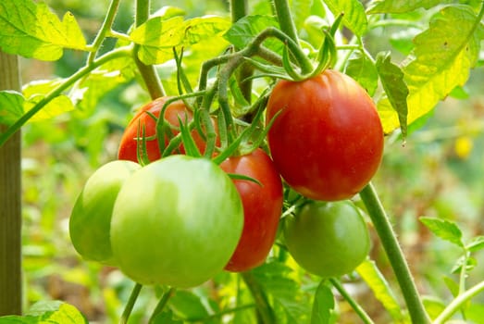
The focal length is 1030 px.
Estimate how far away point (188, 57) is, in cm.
72.6
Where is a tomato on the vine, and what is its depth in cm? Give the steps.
Position in the image: (176, 222)
Edge pixels: (124, 272), (226, 174)
Size in the image = √((226 - 124)² + (272 - 174)²) = 141 px
Real size ≈ 6.2 cm
Depth = focal length · real size / size in the image = 1030 · 6.2 / 141 = 45.3 cm
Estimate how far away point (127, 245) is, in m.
0.449
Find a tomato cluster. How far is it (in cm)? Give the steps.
Position in the image: (242, 206)
Edge pixels: (72, 234), (380, 151)
Size in the image = √((380 - 72)² + (234 - 151)²) = 319 px
Real size ≈ 15.9 cm
Depth = focal length · real size / size in the image = 1030 · 15.9 / 319 = 51.3 cm
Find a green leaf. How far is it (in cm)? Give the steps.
Position in the image: (439, 62)
Edge pixels: (389, 131), (471, 8)
Size in the image = √((471 - 389)² + (131 - 8)²) = 148 px
Real size ≈ 8.6 cm
Depth = focal length · real size / size in the image = 1030 · 8.6 / 148 = 59.9 cm
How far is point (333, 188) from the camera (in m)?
0.522
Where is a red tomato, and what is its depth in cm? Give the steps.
Position in the image: (325, 135)
Edge pixels: (305, 80), (346, 197)
Size in the image = √((346 - 305)² + (197 - 80)²) = 124 px
Real size ≈ 6.2 cm
Depth = focal length · real size / size in the image = 1030 · 6.2 / 124 = 51.5 cm
